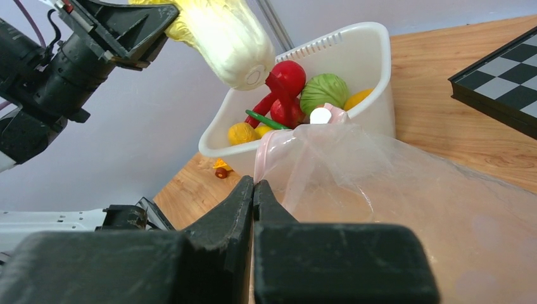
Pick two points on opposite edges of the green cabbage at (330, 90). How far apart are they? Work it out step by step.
Real size ≈ 9.4 cm
Edges: (300, 98), (347, 87)
Size in pixels = √((347 − 300)² + (98 − 87)²) = 48 px
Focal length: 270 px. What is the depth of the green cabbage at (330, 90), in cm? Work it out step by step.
Depth = focal length × real size / size in pixels = 270 × 9.4 / 48 = 52.9 cm
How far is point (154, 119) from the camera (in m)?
0.793
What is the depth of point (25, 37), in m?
0.321
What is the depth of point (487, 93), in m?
0.380
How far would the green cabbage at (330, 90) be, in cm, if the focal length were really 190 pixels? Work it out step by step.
Depth = focal length × real size / size in pixels = 190 × 9.4 / 48 = 37.2 cm
